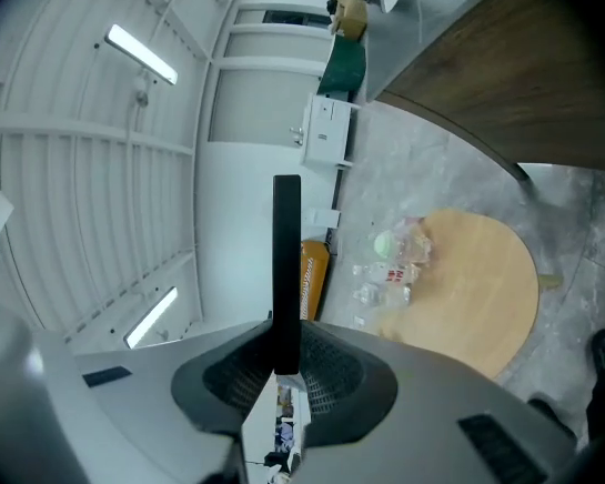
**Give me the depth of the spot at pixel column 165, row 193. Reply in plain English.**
Approximately 197 centimeters.

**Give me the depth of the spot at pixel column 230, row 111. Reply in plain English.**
Approximately 249 centimeters.

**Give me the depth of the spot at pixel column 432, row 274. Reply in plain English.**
Approximately 47 centimeters.

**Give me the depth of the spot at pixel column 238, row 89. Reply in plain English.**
Approximately 236 centimeters.

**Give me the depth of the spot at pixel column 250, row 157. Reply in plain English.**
Approximately 271 centimeters.

